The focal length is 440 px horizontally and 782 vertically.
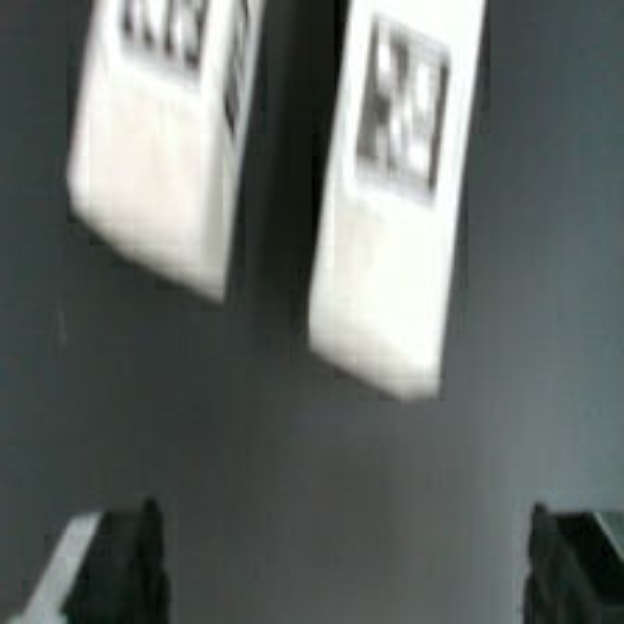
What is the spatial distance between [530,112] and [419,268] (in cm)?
6.2

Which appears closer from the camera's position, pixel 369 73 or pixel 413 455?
pixel 369 73

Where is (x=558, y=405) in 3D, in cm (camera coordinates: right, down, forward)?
(7.2, 1.6, 13.1)

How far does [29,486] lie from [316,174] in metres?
0.094

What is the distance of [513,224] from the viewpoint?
0.132m

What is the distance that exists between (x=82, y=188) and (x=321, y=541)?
0.262ft

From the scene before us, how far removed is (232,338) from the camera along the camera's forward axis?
12.7 centimetres

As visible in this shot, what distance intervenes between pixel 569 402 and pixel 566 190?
1.41 inches

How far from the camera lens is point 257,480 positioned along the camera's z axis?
0.413 ft

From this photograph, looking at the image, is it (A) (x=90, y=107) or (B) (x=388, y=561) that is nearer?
(A) (x=90, y=107)

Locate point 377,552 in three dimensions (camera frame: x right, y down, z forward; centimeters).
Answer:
(1.7, 4.0, 12.6)

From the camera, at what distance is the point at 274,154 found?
130mm

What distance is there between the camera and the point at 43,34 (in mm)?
128

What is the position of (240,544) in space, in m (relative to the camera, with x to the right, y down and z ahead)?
(-0.021, 0.038, 0.125)

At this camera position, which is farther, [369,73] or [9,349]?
[9,349]

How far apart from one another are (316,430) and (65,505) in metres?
0.070

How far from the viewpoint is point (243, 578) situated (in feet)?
0.407

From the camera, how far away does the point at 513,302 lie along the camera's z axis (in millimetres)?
132

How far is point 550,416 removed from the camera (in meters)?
0.131

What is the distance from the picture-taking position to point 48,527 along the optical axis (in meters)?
0.122
